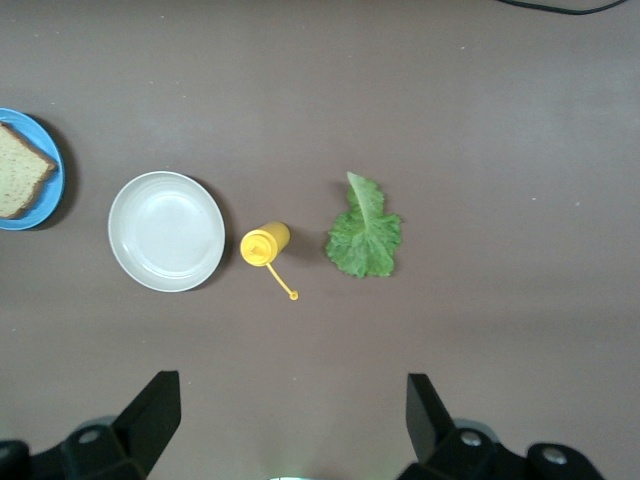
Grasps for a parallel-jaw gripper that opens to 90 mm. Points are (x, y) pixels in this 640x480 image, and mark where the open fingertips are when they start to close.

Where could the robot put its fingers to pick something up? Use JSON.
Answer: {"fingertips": [[254, 274], [274, 216]]}

